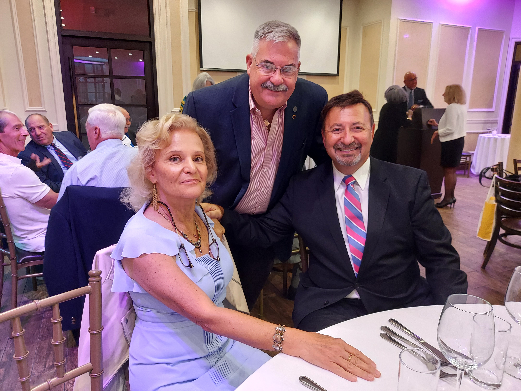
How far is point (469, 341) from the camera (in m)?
0.633
